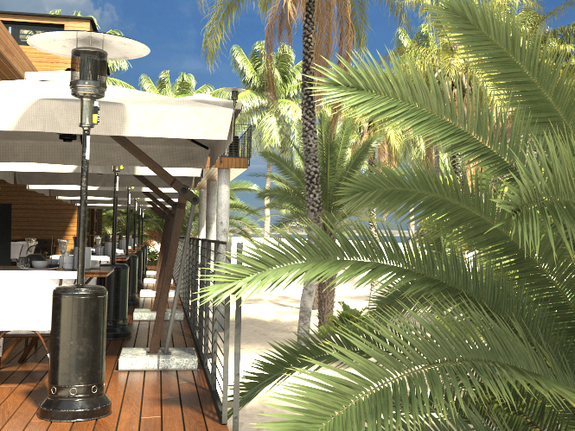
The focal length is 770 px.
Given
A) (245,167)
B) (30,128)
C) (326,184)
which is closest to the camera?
(30,128)

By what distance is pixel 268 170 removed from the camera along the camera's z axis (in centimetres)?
5155

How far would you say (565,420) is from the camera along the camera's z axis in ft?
15.7

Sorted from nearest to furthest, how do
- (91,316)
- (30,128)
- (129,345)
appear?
(91,316)
(30,128)
(129,345)

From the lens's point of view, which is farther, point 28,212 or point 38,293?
point 28,212

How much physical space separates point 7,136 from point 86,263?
186 cm

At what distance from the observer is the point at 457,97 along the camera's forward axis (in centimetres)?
371

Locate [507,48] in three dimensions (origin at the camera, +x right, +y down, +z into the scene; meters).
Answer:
(1.33, -1.01, 4.55)

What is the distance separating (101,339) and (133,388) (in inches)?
35.5

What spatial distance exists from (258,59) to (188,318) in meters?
44.3

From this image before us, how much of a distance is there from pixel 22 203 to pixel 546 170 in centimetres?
2059

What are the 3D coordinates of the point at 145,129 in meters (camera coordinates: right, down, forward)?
(-0.93, -0.56, 5.03)

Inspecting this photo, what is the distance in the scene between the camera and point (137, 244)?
63.6ft

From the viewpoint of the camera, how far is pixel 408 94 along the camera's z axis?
3680 millimetres

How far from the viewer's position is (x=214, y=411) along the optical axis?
457 centimetres

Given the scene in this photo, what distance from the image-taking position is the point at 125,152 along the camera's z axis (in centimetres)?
735

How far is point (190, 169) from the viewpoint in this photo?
843 cm

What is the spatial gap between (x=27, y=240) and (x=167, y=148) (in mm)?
1750

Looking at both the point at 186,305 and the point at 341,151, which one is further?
the point at 341,151

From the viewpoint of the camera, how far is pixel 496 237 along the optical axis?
475 centimetres

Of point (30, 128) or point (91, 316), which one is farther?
point (30, 128)

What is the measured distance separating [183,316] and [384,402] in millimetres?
7153

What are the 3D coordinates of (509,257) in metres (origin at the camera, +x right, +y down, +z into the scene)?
(1.35, 0.26, 4.62)
